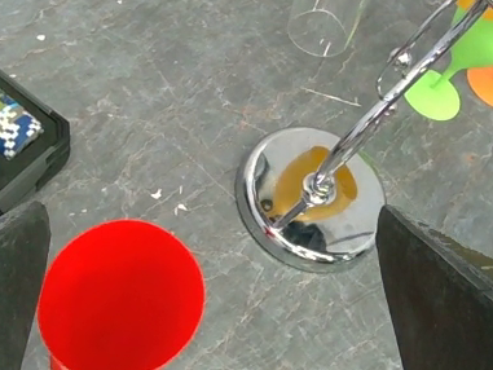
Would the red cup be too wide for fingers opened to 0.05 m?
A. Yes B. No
A
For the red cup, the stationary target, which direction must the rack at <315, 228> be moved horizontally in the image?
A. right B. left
B
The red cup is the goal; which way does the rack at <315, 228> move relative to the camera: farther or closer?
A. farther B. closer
B
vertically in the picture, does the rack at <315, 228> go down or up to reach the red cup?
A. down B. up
A
